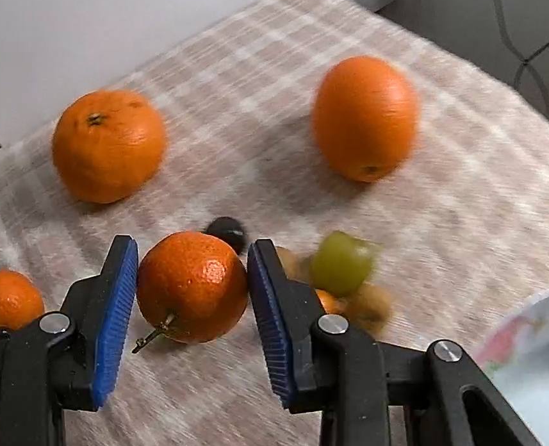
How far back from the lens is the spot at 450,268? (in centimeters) 20.6cm
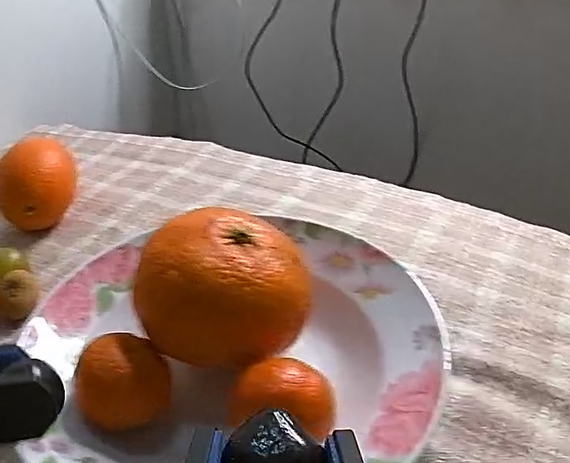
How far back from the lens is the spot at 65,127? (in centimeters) 49.9cm
